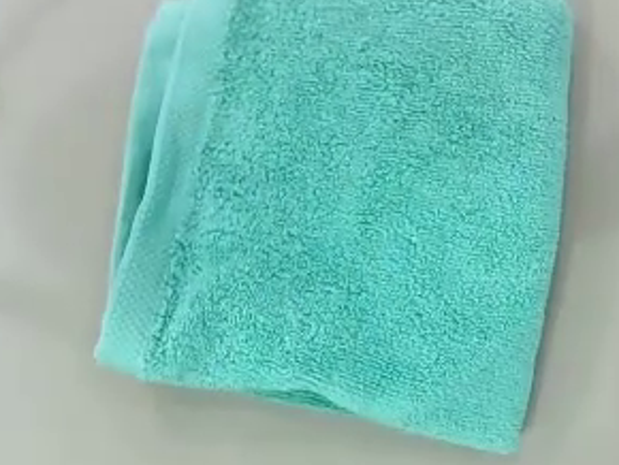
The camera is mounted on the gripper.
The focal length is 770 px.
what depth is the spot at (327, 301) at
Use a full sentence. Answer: From the lens, the spot at (327, 301) is about 29.2 cm away.
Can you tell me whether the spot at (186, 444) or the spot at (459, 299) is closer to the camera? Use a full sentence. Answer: Measured from the camera, the closer of the spot at (186, 444) and the spot at (459, 299) is the spot at (459, 299).
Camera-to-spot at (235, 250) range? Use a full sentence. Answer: In this image, the depth of the spot at (235, 250) is roughly 30.0 cm.
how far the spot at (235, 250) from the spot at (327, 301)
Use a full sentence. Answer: The vector from the spot at (235, 250) to the spot at (327, 301) has a length of 4.1 cm.
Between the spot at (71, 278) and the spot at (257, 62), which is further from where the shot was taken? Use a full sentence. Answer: From the camera's viewpoint, the farther of the spot at (257, 62) and the spot at (71, 278) is the spot at (71, 278).
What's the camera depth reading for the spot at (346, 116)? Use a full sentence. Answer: Looking through the camera, the spot at (346, 116) is about 29.6 cm away.
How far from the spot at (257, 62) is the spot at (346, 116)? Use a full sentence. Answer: A string stretched from the spot at (346, 116) to the spot at (257, 62) would measure 4.6 cm.
